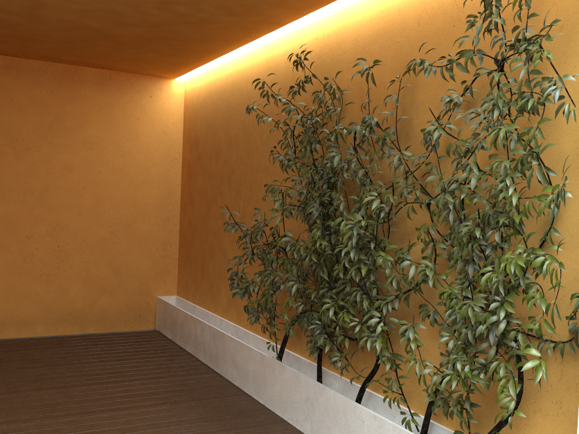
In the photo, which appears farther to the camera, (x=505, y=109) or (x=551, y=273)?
(x=505, y=109)

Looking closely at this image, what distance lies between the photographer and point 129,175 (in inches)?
279

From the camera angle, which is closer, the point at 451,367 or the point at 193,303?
the point at 451,367

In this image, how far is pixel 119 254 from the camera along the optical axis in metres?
7.07

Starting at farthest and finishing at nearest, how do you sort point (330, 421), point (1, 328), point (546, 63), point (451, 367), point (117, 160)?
point (117, 160) > point (1, 328) > point (330, 421) > point (451, 367) > point (546, 63)

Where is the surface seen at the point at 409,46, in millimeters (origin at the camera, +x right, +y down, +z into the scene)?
(728, -1034, 3756)

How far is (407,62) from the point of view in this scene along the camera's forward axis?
3.77 m

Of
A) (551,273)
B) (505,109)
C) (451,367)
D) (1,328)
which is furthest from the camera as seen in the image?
(1,328)

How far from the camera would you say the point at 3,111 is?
642 cm

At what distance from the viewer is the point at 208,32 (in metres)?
5.20

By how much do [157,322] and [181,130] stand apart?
2309 millimetres

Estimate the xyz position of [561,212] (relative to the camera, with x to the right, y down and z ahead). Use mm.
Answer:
(1227, -22, 2802)

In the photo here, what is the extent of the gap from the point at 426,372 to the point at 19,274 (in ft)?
16.5

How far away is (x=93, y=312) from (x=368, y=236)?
4481 millimetres

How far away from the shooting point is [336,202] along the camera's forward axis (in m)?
3.57

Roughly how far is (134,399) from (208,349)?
3.83 feet

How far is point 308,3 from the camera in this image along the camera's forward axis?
434 centimetres

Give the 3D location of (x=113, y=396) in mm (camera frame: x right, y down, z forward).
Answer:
(-1379, 1414, 4780)

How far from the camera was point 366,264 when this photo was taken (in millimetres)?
3405

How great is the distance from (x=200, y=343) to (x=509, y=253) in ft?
13.4

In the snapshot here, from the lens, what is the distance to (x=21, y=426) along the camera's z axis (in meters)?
4.09

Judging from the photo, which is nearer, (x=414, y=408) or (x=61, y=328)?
(x=414, y=408)

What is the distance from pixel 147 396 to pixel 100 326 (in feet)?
7.92
